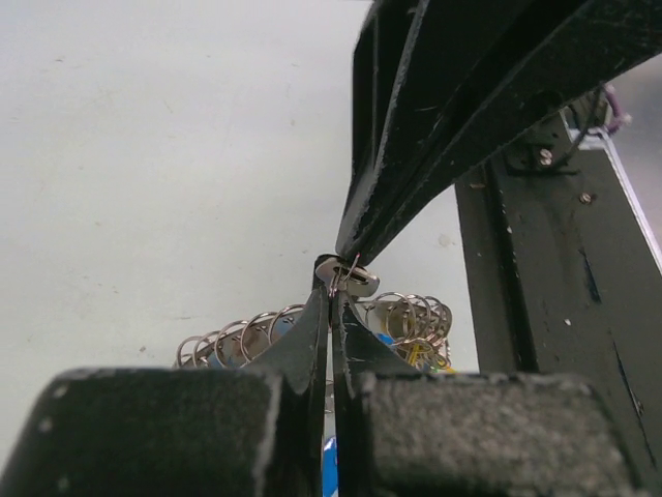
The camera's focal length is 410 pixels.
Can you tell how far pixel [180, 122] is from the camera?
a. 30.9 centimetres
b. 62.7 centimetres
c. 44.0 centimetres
c.

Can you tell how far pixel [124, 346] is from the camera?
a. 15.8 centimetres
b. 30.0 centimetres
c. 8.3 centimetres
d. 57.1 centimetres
b.

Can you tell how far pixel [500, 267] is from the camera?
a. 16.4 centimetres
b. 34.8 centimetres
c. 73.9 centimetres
b.

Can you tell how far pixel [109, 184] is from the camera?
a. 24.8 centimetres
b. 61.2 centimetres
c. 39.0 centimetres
c.

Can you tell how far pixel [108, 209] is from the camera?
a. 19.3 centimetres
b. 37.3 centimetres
b.

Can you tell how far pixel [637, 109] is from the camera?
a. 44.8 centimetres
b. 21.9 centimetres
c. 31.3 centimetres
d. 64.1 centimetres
a.

